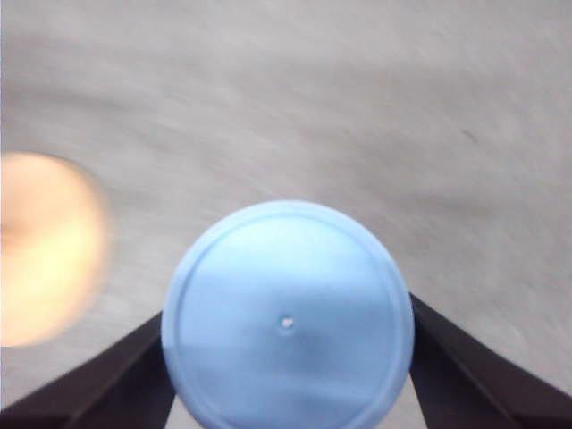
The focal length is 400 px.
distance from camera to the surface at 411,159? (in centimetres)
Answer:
28.6 cm
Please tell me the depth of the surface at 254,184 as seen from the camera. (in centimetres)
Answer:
29.9 cm
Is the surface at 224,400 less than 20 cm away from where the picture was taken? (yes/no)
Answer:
yes
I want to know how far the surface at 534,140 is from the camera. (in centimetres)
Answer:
27.6 cm
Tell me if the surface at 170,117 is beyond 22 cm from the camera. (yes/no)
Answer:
yes
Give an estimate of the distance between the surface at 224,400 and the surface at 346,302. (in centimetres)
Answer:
3.4 cm
